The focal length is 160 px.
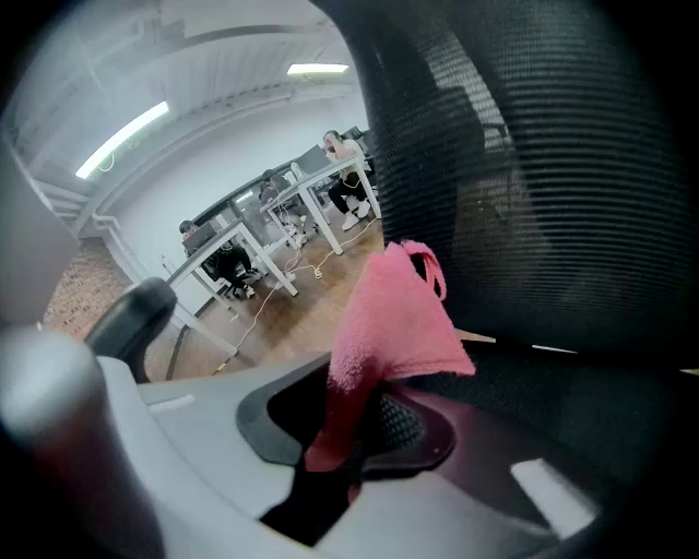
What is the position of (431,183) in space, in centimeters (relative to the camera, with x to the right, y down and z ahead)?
(3.7, -4.2, 6.4)

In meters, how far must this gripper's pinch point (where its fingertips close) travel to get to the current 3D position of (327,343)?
0.809

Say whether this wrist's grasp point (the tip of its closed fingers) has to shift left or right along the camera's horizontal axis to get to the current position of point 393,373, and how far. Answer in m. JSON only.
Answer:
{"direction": "right", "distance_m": 0.032}

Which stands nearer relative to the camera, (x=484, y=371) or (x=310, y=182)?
(x=484, y=371)

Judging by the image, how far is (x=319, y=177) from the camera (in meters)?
1.195

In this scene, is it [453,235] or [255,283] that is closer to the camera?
[453,235]

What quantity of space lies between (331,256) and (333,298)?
0.622 metres

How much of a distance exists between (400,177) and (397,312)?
71 millimetres

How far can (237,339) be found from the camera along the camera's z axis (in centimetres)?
124.2

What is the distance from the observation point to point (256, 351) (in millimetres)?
1033

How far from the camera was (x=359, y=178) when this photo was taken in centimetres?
150.9

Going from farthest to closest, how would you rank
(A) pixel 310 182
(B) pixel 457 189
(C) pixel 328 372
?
(A) pixel 310 182 > (C) pixel 328 372 > (B) pixel 457 189

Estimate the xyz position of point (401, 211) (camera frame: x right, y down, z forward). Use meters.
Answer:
(0.027, -0.034, 0.080)

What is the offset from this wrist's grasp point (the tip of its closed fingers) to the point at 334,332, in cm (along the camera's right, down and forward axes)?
(-7.8, 25.4, 77.3)

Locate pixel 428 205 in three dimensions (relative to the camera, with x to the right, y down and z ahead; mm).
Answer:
(38, -34, 71)

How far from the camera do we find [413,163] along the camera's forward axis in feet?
0.205

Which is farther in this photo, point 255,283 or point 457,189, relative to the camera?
point 255,283

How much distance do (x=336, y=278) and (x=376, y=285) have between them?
1.183 meters

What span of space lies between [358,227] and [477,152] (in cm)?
187.4

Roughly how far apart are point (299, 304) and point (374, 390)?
1.226 m

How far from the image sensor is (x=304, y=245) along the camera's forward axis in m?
2.258

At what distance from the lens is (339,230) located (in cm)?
205.0

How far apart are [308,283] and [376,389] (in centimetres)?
138.0

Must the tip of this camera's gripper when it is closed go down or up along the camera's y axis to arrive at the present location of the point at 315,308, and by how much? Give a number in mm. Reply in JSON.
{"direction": "down", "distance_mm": 166}

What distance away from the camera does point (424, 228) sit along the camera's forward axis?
79 mm

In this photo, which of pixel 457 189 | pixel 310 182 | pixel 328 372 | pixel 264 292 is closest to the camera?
pixel 457 189

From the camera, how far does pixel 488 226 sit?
2.39 inches
